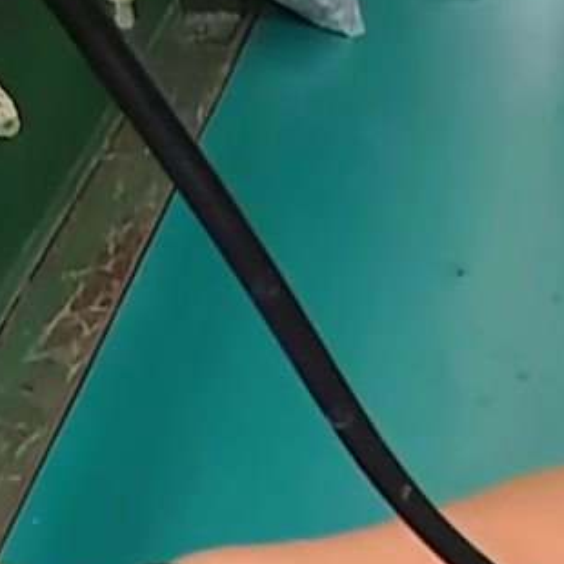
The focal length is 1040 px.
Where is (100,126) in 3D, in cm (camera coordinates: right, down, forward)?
(-10.3, -8.8, 60.7)

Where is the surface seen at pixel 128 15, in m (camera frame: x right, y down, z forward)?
(-0.099, -0.173, 0.694)

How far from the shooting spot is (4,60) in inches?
24.68

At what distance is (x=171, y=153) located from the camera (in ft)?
0.493

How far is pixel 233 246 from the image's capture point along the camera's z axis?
0.156m

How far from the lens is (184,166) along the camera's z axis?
0.495ft

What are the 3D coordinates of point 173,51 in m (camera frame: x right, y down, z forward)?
(-0.065, -0.139, 0.643)

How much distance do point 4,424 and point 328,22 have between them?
1.107ft

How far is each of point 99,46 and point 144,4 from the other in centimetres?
56.5

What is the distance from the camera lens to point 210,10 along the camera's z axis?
671 millimetres

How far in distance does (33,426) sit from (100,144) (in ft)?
0.677

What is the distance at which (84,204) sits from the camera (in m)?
0.553

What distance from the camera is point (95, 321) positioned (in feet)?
1.606

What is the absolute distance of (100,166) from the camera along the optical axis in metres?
0.581

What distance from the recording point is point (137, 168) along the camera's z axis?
57.3cm
